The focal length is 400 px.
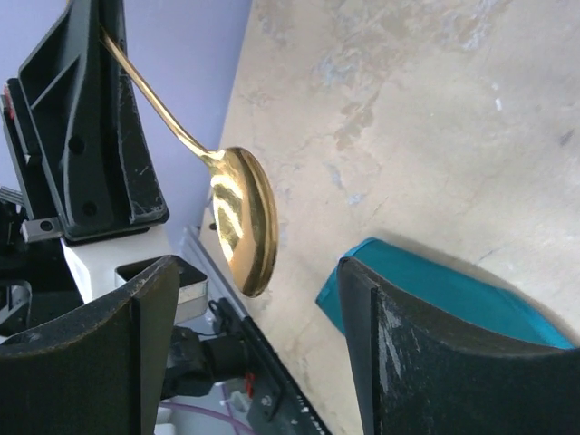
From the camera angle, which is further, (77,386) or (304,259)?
(304,259)

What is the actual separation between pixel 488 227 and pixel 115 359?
29.5cm

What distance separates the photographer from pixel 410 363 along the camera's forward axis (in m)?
0.08

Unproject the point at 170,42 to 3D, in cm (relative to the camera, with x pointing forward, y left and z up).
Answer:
(58.9, 18.2, 26.7)

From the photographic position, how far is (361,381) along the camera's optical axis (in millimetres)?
117

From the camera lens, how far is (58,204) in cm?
19.6

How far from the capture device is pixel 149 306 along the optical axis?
105mm

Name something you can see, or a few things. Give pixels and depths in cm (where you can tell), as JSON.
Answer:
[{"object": "gold spoon", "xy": [243, 217]}, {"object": "napkin", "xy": [450, 290], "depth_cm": 31.2}]

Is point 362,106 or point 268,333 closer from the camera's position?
point 362,106

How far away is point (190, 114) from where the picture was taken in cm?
66.0

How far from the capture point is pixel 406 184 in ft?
1.20

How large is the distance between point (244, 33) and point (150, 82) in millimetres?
170

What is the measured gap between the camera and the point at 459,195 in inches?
12.82

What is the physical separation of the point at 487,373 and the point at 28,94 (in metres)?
0.25

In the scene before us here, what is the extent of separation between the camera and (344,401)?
0.43 metres

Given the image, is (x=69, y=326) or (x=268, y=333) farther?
(x=268, y=333)

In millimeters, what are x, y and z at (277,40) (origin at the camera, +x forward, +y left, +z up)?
(527, 17, 236)

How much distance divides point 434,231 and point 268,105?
0.30 m
